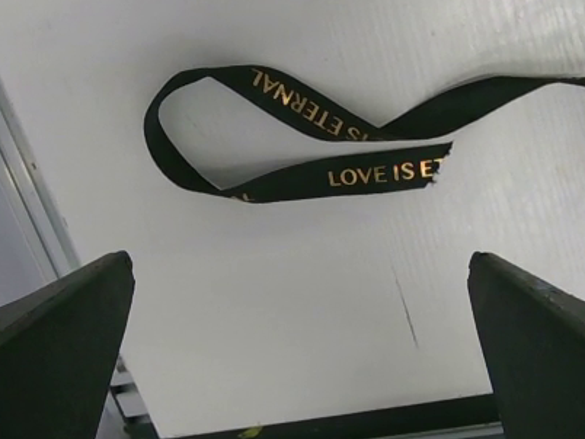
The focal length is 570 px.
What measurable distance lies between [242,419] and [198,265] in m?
0.12

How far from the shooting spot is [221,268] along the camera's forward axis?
374 mm

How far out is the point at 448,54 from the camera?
0.984 ft

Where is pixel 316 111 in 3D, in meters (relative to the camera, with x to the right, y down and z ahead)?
(0.013, -0.061, 0.317)

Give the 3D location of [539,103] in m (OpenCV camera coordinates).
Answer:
(0.132, -0.062, 0.300)

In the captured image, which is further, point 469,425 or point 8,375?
point 469,425

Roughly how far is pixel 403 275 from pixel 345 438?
0.14m

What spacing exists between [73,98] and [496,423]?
0.35 m

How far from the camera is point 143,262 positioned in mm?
384

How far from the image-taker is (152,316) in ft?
1.31

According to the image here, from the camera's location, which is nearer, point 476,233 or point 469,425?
point 476,233

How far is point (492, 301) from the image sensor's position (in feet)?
0.42

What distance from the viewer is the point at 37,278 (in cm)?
44.1

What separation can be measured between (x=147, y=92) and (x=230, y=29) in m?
0.06

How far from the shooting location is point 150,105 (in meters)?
0.32

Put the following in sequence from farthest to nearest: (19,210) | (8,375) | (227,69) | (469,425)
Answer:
1. (19,210)
2. (469,425)
3. (227,69)
4. (8,375)

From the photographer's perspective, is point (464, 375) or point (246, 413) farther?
point (246, 413)

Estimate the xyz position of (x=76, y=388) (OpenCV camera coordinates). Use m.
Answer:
(-0.043, 0.034, 0.115)

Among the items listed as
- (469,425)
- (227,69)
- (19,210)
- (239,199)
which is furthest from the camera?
(19,210)

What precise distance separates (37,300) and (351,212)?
0.25m

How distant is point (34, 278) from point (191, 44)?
0.23 meters

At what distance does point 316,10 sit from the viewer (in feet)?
1.00

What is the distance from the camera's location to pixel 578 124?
299 millimetres
